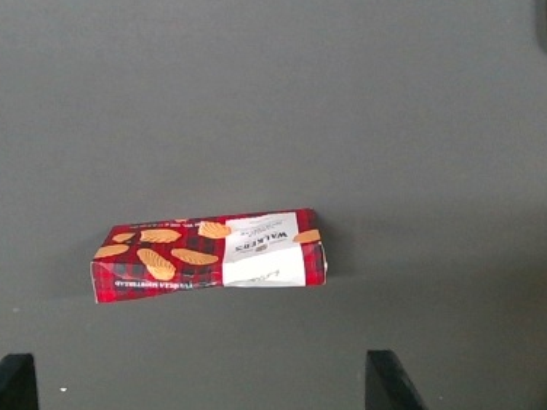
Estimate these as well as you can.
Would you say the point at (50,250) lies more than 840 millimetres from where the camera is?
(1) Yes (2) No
(2) No

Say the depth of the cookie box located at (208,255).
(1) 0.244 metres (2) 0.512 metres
(2) 0.512 metres

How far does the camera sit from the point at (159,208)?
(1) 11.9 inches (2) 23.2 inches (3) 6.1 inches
(2) 23.2 inches

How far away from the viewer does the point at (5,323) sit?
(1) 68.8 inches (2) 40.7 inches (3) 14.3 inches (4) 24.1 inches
(4) 24.1 inches

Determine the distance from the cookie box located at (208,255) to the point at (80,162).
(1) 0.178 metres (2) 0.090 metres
(1) 0.178 metres

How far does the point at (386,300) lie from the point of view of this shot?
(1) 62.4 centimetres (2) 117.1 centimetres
(1) 62.4 centimetres

